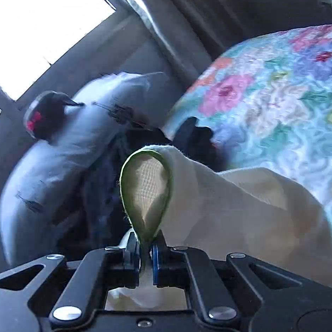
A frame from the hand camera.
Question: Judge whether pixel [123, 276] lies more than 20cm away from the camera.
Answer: No.

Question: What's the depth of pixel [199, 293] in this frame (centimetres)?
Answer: 6.5

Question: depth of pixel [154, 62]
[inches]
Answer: 43.0

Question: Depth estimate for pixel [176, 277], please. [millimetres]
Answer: 91

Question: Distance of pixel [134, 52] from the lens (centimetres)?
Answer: 107.7

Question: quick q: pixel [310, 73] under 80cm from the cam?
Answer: Yes.

